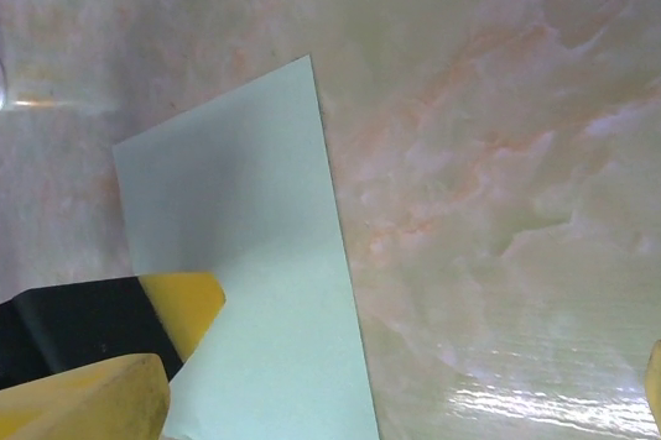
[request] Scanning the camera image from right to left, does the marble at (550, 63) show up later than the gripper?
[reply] No
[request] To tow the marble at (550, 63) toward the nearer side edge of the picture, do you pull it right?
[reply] Yes
